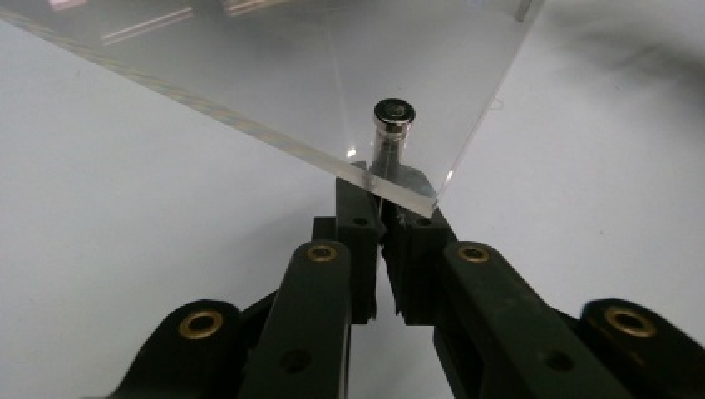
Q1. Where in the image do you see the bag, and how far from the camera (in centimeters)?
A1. I can't spot any bag.

